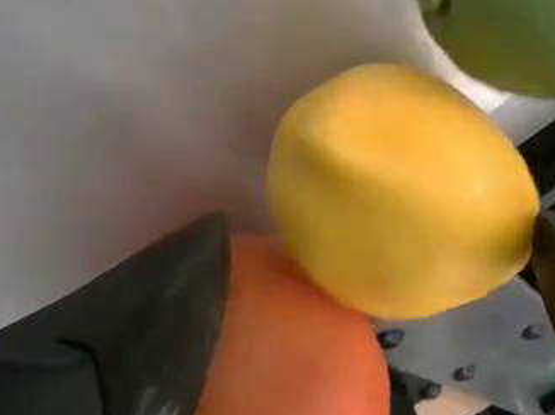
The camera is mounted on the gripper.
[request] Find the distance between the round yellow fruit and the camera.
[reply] approx. 9.4 cm
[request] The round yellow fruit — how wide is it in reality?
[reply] approx. 4.5 cm
